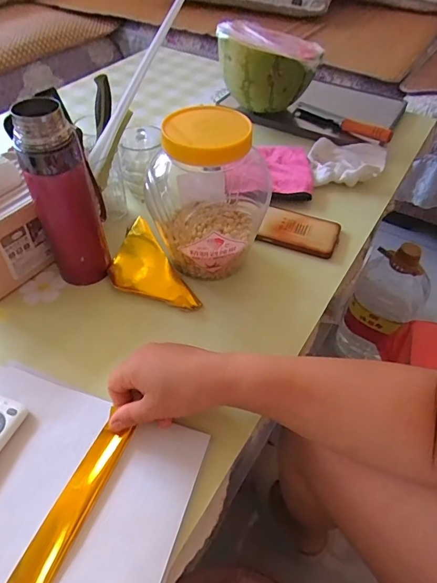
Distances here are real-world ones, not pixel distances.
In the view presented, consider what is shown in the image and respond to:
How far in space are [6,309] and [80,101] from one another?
56.1 cm

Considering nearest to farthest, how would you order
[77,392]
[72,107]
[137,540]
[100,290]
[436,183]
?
[137,540], [77,392], [100,290], [72,107], [436,183]

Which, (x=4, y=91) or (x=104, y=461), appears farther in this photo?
(x=4, y=91)

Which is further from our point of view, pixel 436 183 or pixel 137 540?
pixel 436 183

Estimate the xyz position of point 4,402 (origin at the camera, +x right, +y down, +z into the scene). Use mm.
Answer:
(-212, 110, 395)

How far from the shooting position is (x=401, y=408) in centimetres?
33.6

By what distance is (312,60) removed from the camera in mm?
689

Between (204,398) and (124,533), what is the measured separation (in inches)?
4.91

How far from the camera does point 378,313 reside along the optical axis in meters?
0.899

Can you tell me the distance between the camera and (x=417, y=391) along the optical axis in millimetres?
344

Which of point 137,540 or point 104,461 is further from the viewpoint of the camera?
point 104,461

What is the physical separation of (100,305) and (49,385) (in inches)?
4.59

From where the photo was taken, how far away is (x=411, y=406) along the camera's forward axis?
33.6 centimetres

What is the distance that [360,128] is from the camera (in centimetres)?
73.4

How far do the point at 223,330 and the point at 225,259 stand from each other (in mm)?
87

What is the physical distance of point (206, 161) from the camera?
39.6cm

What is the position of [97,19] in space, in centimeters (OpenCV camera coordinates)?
(-44.4, -99.8, 146.2)

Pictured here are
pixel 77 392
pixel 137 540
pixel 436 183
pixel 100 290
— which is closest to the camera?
pixel 137 540

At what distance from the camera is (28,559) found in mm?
316

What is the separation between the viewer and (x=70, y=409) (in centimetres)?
39.9

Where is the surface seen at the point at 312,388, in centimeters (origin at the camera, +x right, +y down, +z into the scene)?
(8.1, 8.3, 34.2)

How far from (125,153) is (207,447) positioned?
422mm

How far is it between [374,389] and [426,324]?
49.0 cm
